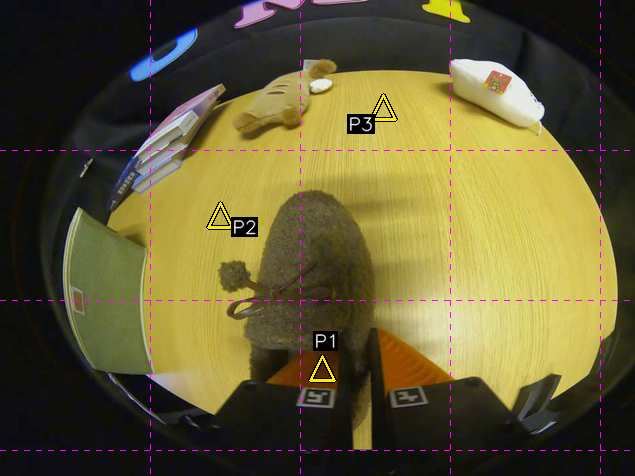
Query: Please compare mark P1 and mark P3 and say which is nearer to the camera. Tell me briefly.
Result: The nearer one is mark P1.
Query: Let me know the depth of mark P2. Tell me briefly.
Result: Close to 27.4 cm.
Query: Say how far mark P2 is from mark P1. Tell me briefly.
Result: My estimate is 25.2 cm.
